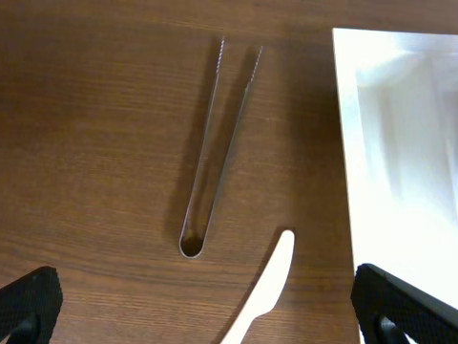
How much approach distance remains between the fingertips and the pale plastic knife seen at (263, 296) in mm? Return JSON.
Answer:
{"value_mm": 127}
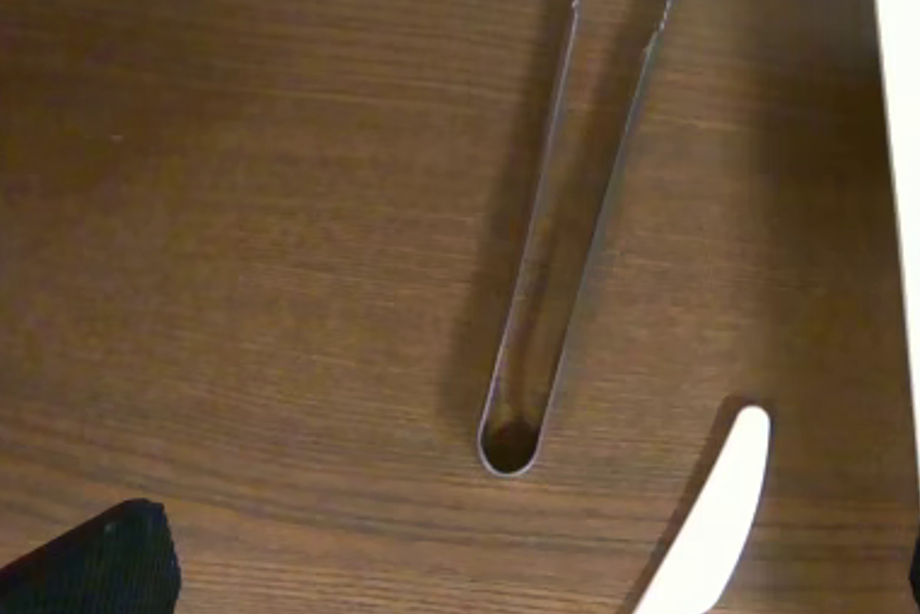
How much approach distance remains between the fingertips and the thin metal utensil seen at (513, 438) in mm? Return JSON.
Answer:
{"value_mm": 156}
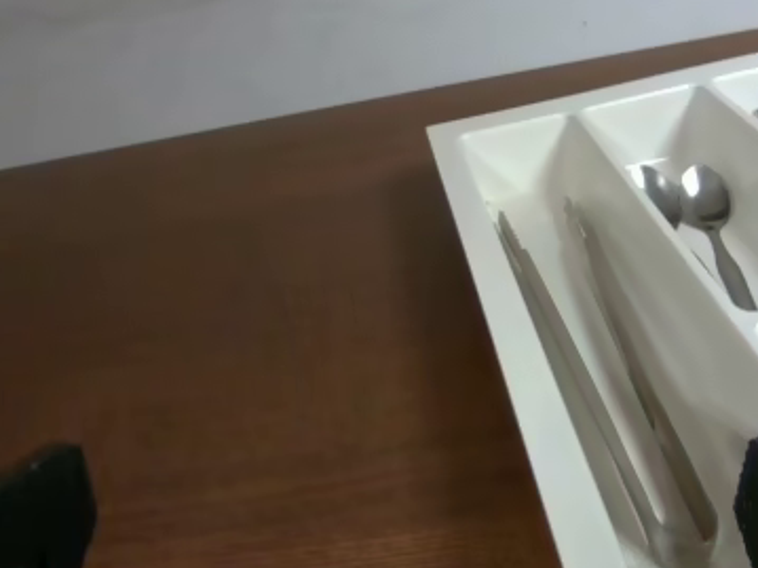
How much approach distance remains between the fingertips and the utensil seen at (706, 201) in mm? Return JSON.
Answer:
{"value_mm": 300}
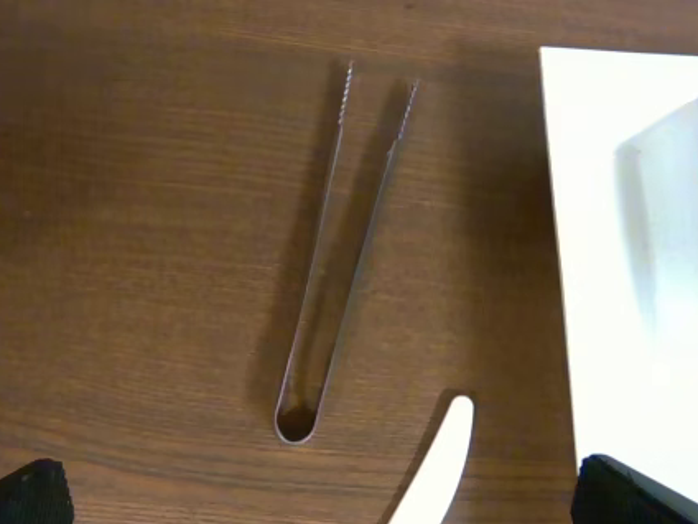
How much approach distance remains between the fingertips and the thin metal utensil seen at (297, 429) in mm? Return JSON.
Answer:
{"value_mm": 154}
